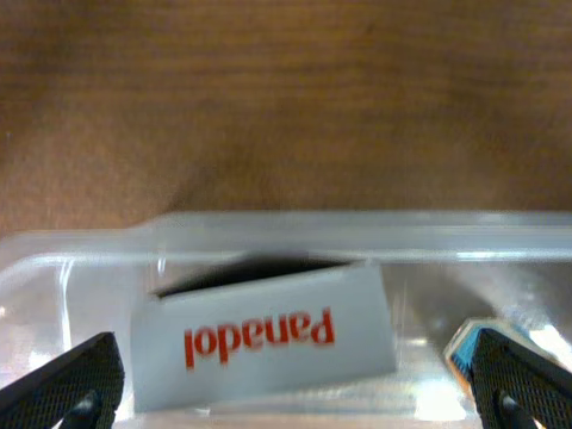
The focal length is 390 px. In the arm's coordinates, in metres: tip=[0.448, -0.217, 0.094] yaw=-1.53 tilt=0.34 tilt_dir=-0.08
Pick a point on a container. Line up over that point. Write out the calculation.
Container: at (49, 290)
Going straight down, the gripper lands at: (296, 352)
Offset right in the image ≈ -0.121 m
Offset up in the image ≈ -0.017 m (measured parallel to the ground, though from here the point appears above the landing spot)
Image right, in the arm's axes = (cos(yaw), sin(yaw)) = (cos(-1.53), sin(-1.53)) = (0.041, -0.999)
Image up, in the arm's axes = (-sin(yaw), cos(yaw)) = (0.999, 0.041)
Move = offset right · image right + offset up · image up = -0.121 · (0.041, -0.999) + (-0.017) · (0.999, 0.041) = (-0.022, 0.120) m
Target = tip + move = (0.448, -0.217) + (-0.022, 0.120) = (0.426, -0.097) m
Length of the move = √((-0.022)² + 0.120²) = 0.122 m
Lined up to begin with (within 0.02 m)? 0.122 ≥ 0.02, so no
